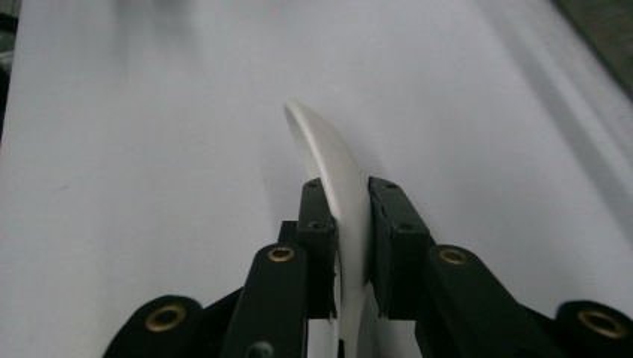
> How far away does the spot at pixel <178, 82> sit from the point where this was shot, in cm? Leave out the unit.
14.8
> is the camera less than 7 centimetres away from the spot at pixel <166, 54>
No.
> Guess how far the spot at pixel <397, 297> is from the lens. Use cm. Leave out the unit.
6.9
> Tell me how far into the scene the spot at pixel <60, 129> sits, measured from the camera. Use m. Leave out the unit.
0.144
